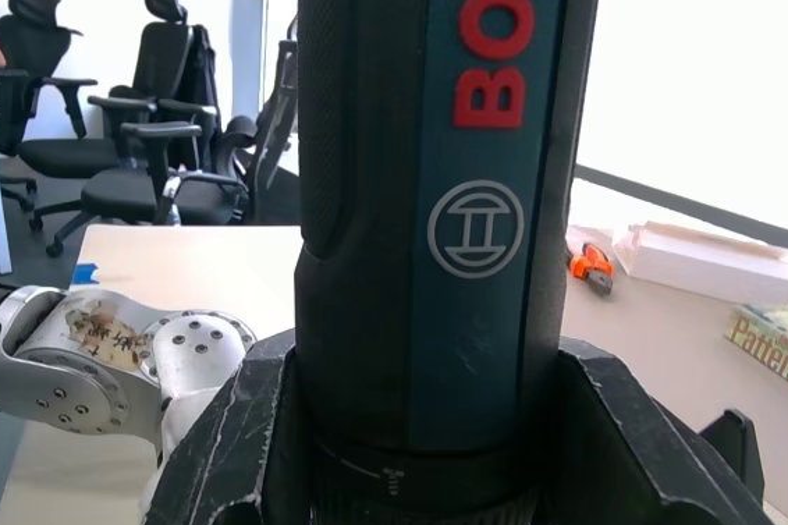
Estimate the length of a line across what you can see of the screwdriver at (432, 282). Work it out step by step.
Real span ≈ 3.5 cm
Endpoints: (295, 281), (564, 284)
Apparent span = √((564 - 295)² + (284 - 281)²) = 269 px
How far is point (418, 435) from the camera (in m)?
0.07
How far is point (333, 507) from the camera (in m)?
0.08
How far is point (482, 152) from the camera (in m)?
0.06
